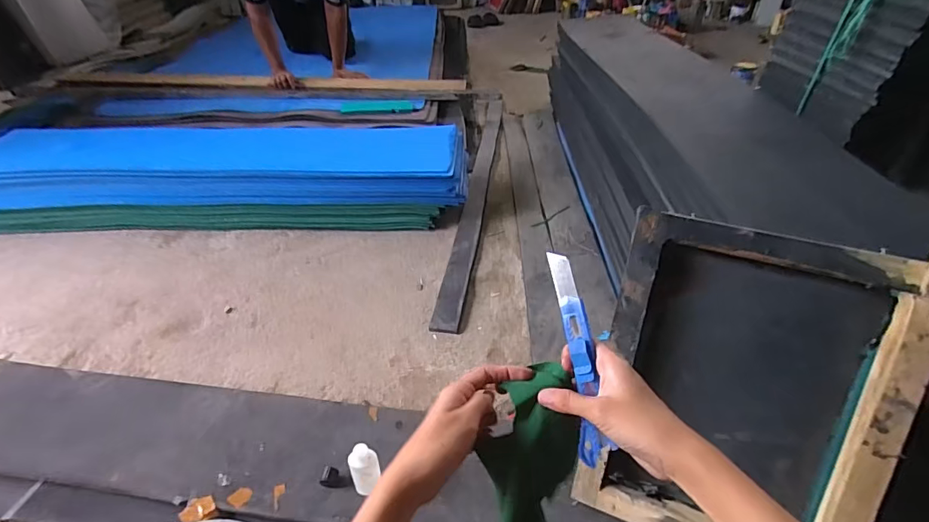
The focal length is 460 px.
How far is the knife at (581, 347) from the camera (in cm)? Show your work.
Edge pixels: (562, 254), (596, 466)
Physical size parallel to the image plane ≈ 17.6 cm
Size in the image = √((596 - 562)² + (466 - 254)²) = 215 px
Depth = focal length × physical size / size in the image = 460 × 17.6 / 215 = 37.7 cm
